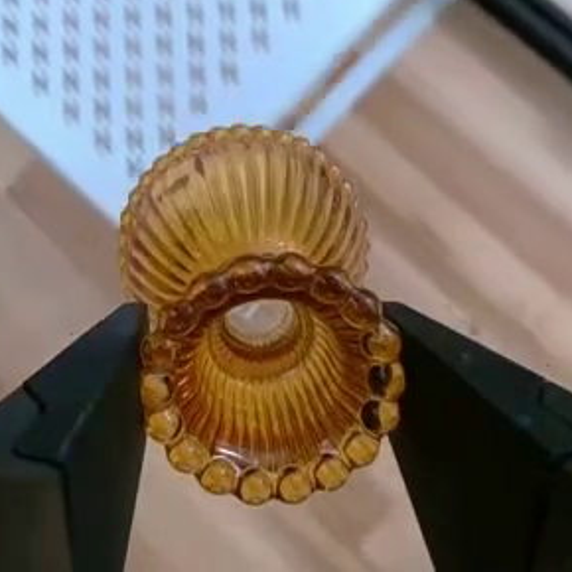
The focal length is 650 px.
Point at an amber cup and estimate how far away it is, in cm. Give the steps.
Location: (271, 344)
Edge pixels: (232, 129), (292, 501)
Size in the image = sqrt((292 - 232)**2 + (501 - 129)**2) = 377 px
True size ~ 5.7 cm
Depth = focal length * true size / size in the image = 650 * 5.7 / 377 = 9.8 cm
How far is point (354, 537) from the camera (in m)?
0.370
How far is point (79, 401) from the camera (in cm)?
7.0
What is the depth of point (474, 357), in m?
0.082
